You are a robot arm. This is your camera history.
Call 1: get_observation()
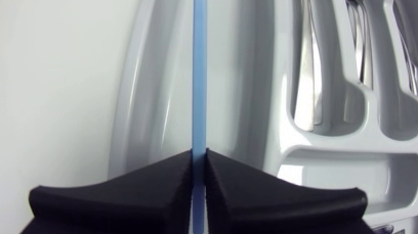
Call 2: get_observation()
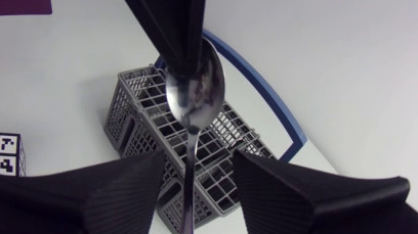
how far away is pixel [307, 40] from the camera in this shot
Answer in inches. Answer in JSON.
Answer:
{"result_in": 25.1}
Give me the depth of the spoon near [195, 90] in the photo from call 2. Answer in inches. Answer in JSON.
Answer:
{"result_in": 4.3}
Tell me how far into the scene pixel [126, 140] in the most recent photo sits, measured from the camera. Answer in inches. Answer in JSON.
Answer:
{"result_in": 12.6}
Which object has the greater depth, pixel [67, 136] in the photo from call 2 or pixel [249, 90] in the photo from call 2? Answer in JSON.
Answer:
{"result": "pixel [249, 90] in the photo from call 2"}
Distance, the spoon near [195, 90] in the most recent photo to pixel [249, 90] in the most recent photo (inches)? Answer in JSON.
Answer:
{"result_in": 24.0}
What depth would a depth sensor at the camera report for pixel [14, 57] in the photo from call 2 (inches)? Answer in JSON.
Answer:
{"result_in": 12.7}
